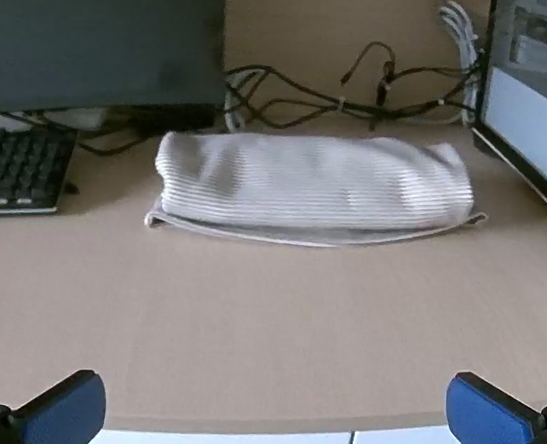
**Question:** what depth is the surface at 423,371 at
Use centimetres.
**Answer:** 34.2 centimetres

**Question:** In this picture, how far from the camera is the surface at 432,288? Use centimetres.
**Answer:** 42.4 centimetres

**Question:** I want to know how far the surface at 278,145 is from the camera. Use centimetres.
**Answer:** 51.6 centimetres

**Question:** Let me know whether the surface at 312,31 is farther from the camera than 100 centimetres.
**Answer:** Nope

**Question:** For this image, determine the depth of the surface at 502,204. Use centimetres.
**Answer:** 56.3 centimetres

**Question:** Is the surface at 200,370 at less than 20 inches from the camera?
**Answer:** Yep

